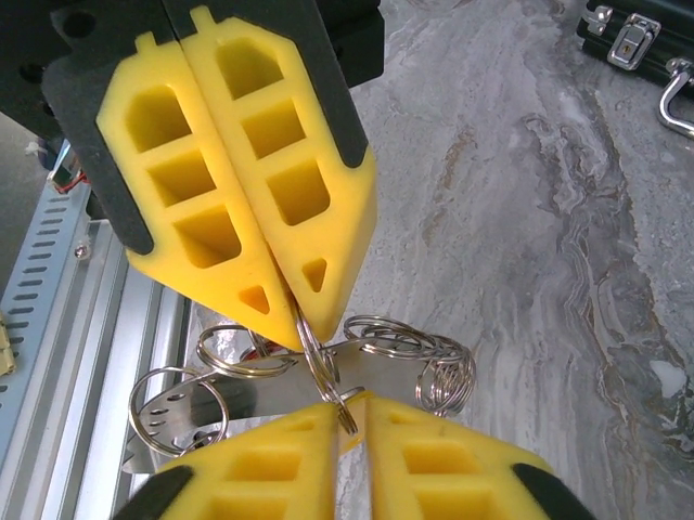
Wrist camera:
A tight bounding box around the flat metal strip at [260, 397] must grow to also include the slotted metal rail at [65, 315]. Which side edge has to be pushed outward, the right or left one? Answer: Left
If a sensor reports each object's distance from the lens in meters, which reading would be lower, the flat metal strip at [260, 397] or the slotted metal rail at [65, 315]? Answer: The flat metal strip
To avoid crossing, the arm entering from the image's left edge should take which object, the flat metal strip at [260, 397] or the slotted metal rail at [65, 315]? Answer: The slotted metal rail
